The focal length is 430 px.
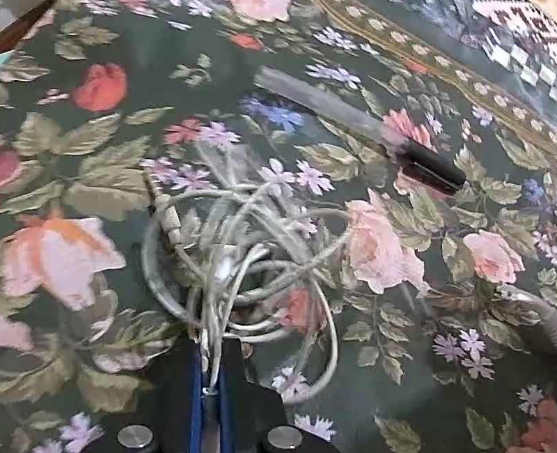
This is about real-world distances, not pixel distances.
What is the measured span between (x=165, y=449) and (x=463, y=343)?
0.421ft

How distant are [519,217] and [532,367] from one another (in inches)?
3.63

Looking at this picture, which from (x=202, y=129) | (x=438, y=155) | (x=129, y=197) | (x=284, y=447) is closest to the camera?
(x=284, y=447)

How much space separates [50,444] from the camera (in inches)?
3.93

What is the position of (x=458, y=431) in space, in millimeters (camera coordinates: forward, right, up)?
(131, 67, -71)

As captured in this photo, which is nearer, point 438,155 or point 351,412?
point 351,412

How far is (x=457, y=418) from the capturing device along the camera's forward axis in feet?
0.441

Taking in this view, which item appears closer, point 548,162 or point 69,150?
point 69,150

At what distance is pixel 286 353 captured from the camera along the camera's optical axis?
0.136 metres

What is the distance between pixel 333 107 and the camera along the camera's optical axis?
17.9 cm

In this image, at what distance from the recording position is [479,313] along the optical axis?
16.9 cm

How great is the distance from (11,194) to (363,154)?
0.145 m

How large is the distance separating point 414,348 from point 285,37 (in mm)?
180

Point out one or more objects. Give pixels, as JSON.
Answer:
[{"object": "black-capped clear pen", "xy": [363, 128]}]

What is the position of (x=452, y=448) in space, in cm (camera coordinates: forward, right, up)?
(12.7, 6.4, -7.5)

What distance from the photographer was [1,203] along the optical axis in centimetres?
12.5

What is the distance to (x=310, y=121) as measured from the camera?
0.573 feet

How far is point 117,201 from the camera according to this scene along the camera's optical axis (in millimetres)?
128
